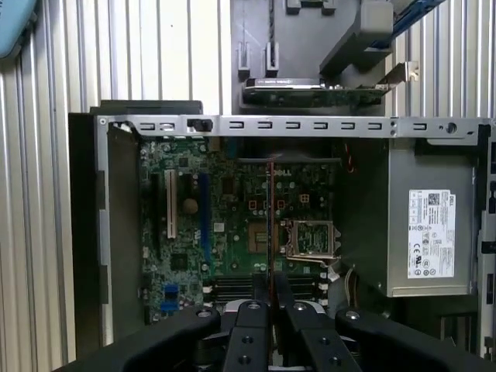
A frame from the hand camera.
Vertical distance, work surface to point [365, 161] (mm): 108
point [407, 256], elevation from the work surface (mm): 155
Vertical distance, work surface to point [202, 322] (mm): 311
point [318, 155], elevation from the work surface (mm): 151
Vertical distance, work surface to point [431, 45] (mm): 0
